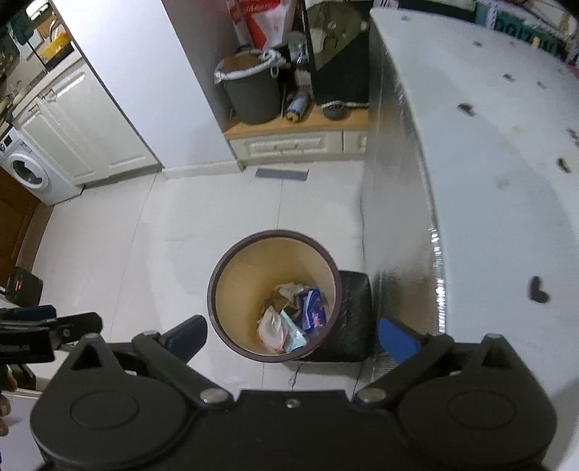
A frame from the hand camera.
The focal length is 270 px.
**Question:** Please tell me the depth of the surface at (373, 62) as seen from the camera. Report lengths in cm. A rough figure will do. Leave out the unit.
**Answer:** 55

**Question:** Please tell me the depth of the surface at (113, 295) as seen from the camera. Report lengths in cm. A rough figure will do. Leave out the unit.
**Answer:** 111

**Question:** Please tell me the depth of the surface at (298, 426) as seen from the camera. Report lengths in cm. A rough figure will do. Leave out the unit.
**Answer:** 5

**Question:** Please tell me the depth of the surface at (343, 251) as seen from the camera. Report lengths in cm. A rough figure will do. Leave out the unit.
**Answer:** 102

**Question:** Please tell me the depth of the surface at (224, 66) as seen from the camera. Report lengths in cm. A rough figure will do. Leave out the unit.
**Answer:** 85

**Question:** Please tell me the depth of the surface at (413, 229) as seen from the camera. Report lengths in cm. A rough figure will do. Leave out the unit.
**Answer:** 29

